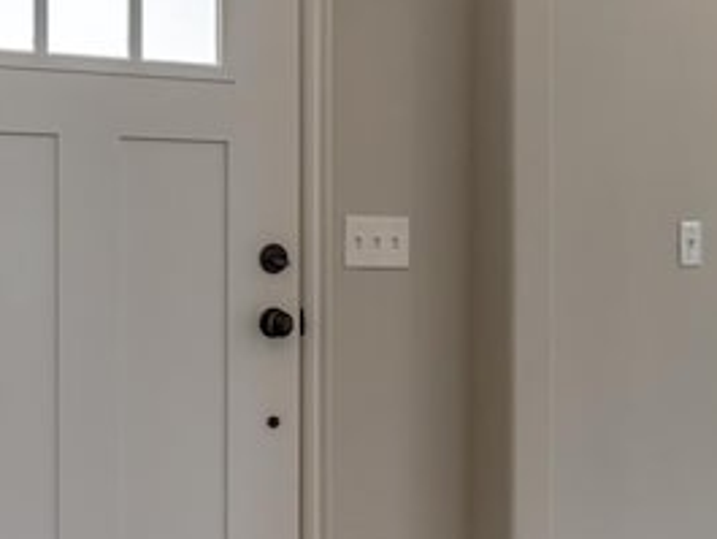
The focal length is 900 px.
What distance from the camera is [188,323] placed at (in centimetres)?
185

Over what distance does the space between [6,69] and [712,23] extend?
5.95 ft

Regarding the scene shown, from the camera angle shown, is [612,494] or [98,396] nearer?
[98,396]

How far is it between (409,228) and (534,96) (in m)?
0.39

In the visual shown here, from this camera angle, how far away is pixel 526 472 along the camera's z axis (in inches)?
79.6

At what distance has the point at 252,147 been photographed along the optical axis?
189 cm

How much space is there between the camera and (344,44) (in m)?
1.97

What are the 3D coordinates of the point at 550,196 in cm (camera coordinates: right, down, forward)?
(42, -17, 208)

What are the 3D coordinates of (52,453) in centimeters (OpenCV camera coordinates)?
(-61, 37, 173)

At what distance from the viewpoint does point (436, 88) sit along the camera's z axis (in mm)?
2079

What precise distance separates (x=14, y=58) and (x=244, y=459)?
37.3 inches

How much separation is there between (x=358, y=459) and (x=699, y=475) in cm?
102

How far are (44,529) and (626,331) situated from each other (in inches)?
58.5

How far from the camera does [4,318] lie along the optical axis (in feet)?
5.52

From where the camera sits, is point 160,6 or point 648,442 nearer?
point 160,6

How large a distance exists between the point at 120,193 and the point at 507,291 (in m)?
0.86

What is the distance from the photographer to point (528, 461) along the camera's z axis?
79.7 inches

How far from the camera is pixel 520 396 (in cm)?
201

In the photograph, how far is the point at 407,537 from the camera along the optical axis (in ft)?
6.82

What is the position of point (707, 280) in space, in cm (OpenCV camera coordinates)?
(90, 3, 249)
